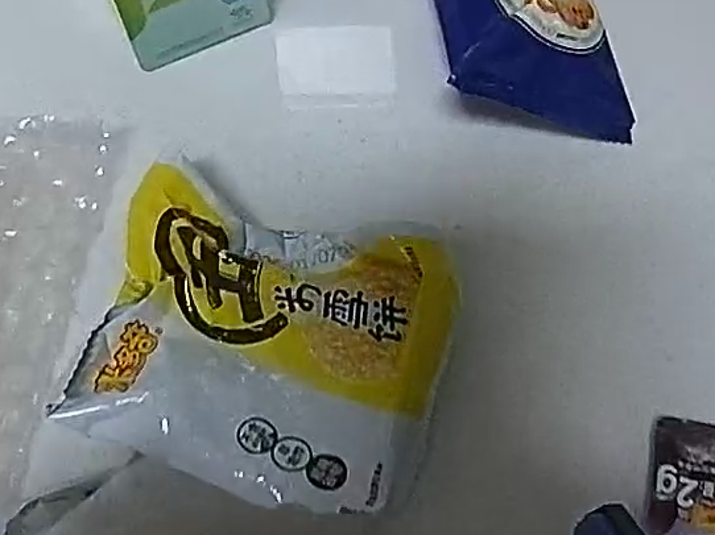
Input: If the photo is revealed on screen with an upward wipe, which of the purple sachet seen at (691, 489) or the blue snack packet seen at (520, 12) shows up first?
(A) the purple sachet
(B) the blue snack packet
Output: A
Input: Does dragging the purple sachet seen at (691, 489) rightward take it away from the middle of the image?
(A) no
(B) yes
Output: B
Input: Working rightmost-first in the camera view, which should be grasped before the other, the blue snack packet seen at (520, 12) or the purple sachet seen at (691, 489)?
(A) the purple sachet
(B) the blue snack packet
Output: A
